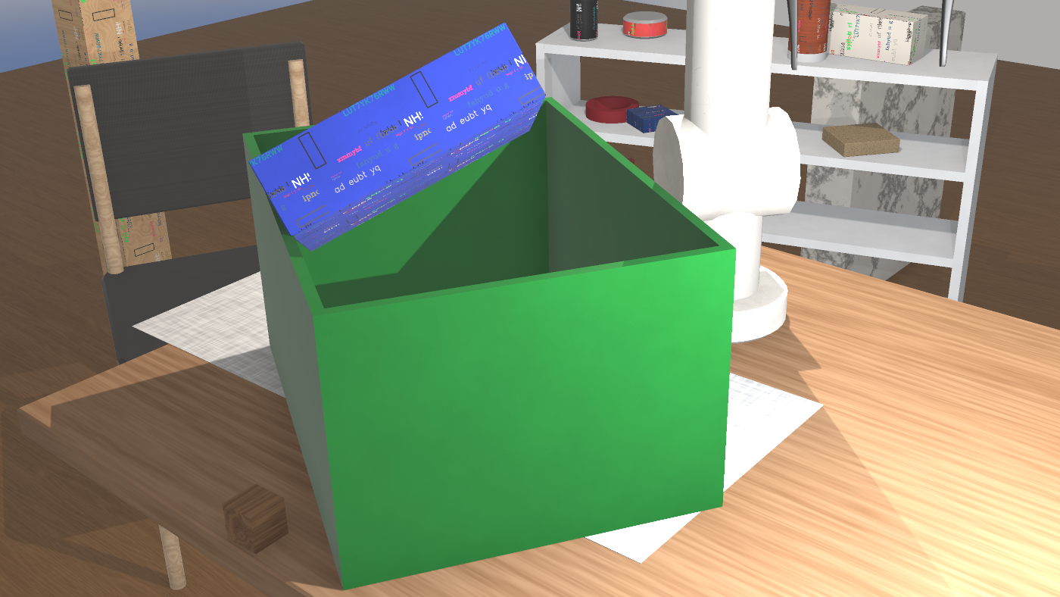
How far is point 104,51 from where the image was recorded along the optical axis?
247.0 cm

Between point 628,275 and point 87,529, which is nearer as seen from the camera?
point 628,275

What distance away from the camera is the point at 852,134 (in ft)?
7.394

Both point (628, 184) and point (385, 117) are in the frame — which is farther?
point (628, 184)

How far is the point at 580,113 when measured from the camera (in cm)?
249.0

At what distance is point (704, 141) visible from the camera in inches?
45.38

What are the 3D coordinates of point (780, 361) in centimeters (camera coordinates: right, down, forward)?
(23.9, 6.0, 118.3)

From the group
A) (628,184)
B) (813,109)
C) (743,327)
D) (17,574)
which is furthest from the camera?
(813,109)

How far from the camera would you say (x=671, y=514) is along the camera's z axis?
960 millimetres

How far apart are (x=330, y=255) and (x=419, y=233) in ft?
0.293

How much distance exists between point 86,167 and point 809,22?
1.312 meters

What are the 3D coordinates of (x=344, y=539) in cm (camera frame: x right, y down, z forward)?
(-13.1, 17.0, 87.5)

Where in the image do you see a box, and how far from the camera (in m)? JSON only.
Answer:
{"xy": [401, 139], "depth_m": 0.926}

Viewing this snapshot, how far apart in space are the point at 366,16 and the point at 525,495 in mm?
5597

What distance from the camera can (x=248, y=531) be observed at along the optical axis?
36.54 inches

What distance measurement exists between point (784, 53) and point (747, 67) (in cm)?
117.5

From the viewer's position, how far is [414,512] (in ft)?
2.900

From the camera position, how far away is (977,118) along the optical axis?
6.851ft
